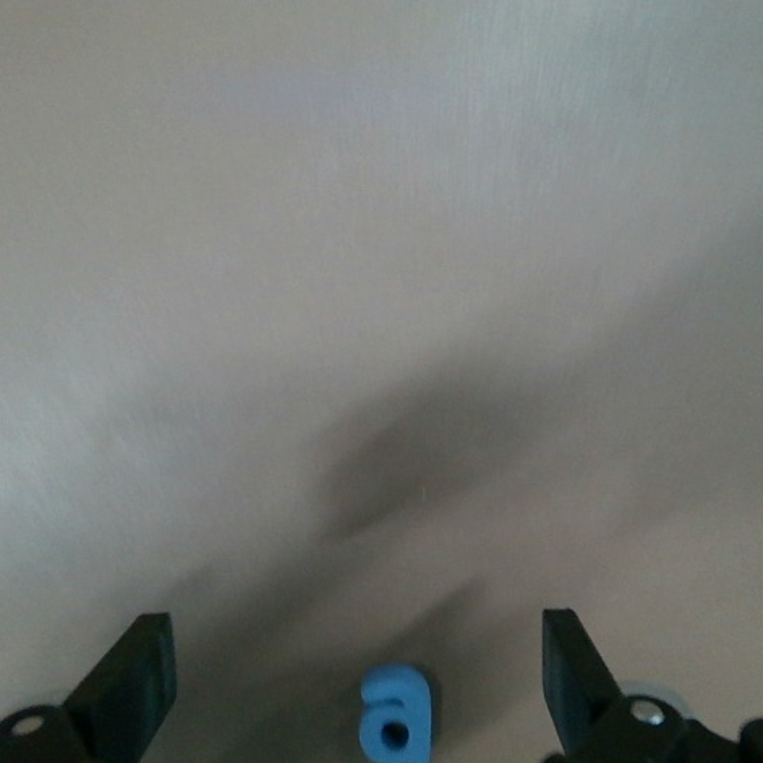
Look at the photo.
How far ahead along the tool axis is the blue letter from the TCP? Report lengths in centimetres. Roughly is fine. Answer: 3 centimeters
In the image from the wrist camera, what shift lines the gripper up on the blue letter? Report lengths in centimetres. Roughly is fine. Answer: Right: 1 centimeter, down: 4 centimeters
